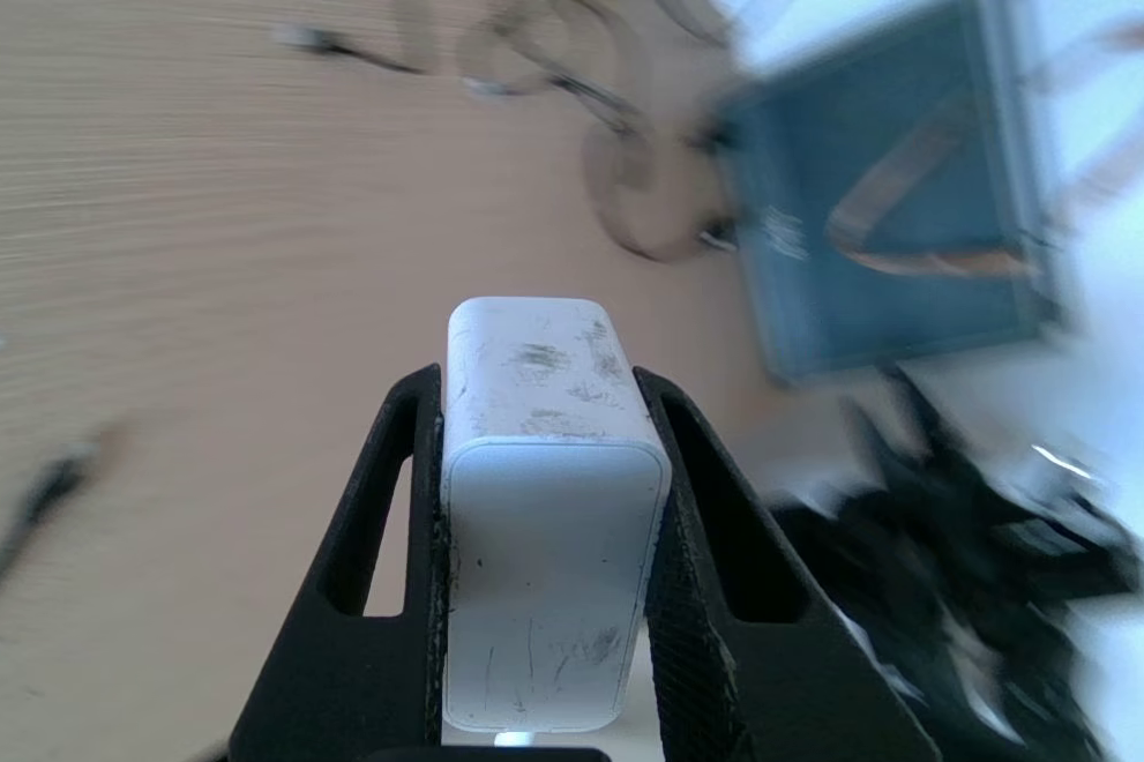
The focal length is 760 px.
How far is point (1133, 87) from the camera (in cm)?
56.0
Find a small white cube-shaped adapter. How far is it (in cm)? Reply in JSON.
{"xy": [553, 543], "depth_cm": 10.4}
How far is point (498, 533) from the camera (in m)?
0.104
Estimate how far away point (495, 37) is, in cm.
60.2
